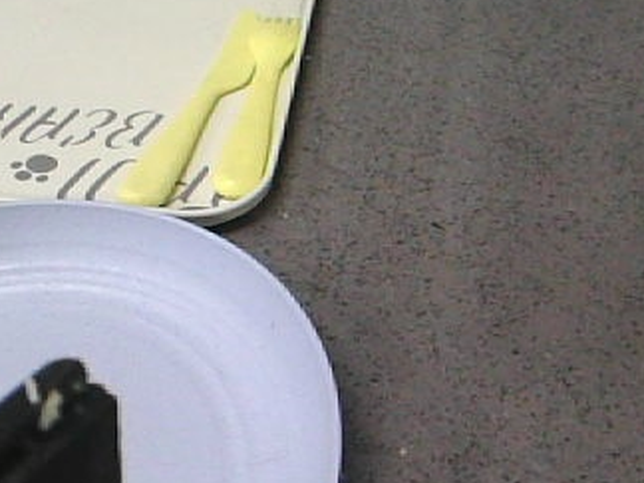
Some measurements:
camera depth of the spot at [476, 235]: 0.42 metres
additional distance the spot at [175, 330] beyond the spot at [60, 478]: 0.27 metres
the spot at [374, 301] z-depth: 0.39 metres
